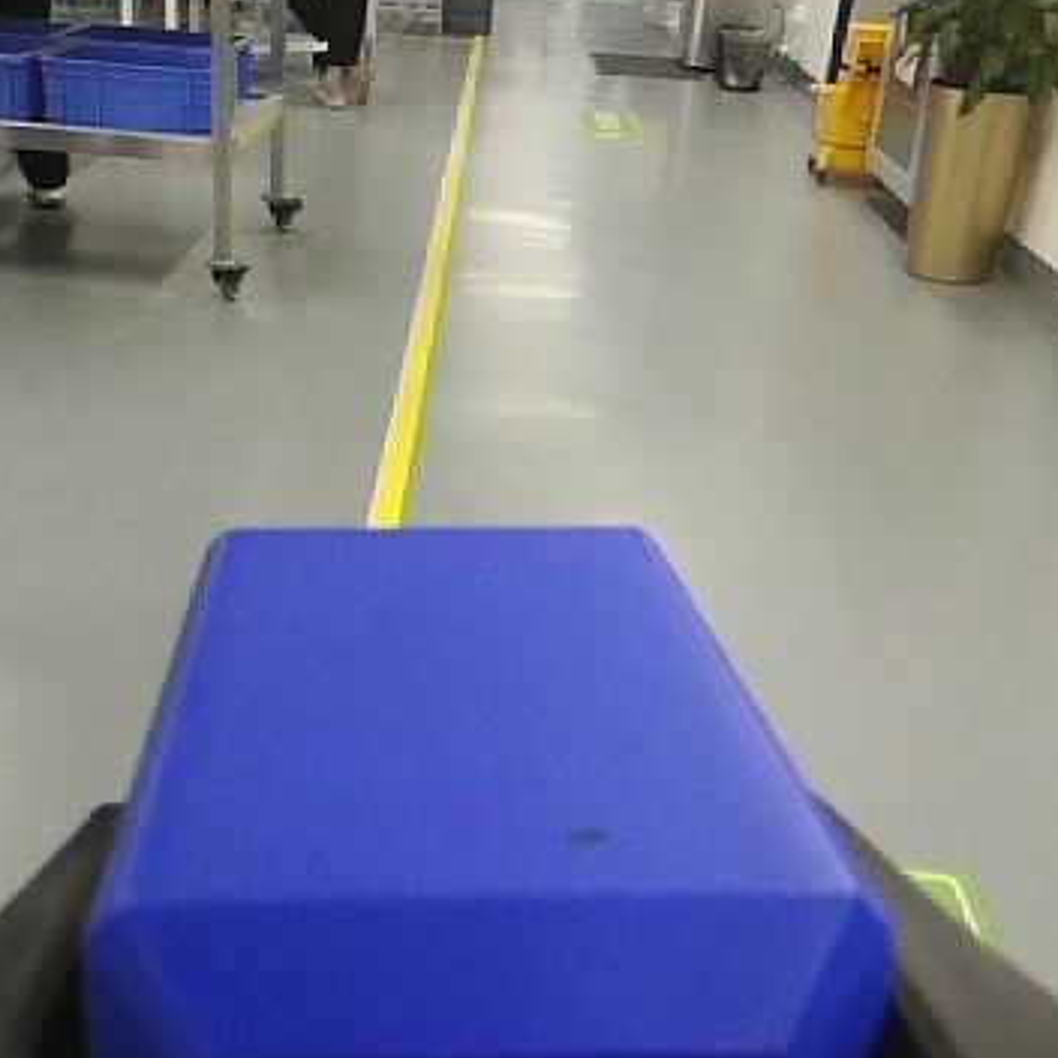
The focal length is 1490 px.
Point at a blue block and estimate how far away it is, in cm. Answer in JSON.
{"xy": [482, 918], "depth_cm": 8.7}
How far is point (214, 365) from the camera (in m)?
3.232
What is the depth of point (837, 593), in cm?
243.7
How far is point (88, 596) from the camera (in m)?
2.252
